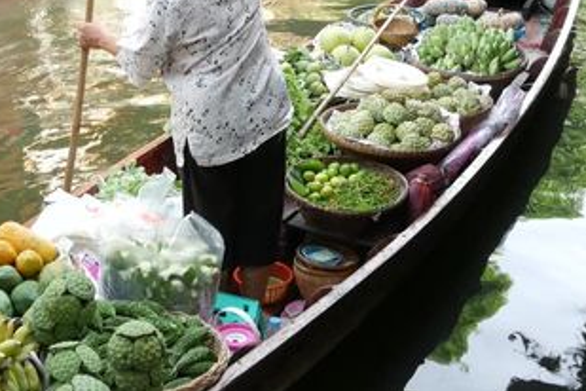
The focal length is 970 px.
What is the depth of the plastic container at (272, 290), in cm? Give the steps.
Endpoints: (232, 283), (293, 283)
Real size: about 25.5 cm
Size in pixels = 293 - 232 = 61 px
Distance from the camera = focal length * real size / size in pixels = 970 * 25.5 / 61 = 405.5 cm
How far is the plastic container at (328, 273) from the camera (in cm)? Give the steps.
Endpoints: (292, 265), (358, 265)
Real size: about 27.6 cm
Size in pixels = 358 - 292 = 66 px
Distance from the camera = focal length * real size / size in pixels = 970 * 27.6 / 66 = 405.6 cm
